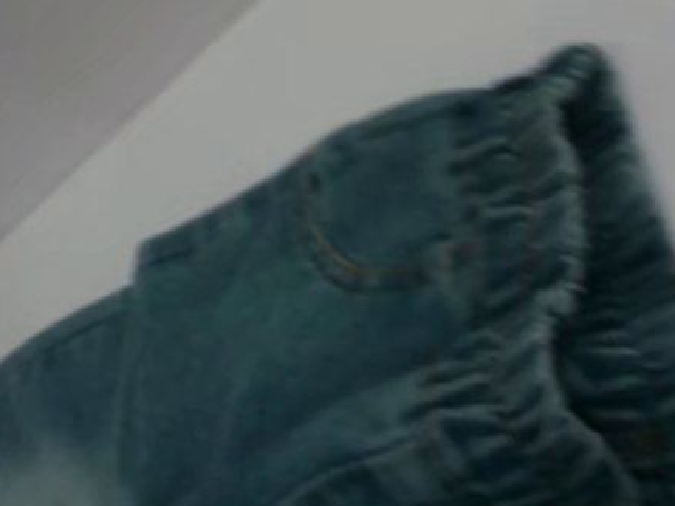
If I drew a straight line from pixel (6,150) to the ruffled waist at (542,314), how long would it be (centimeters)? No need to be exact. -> 40
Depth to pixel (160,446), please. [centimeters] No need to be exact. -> 40
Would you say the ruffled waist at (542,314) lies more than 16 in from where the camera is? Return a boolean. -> false
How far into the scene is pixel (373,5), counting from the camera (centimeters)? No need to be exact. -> 41
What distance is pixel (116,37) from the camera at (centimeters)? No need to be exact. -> 49
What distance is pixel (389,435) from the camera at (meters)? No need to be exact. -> 0.29
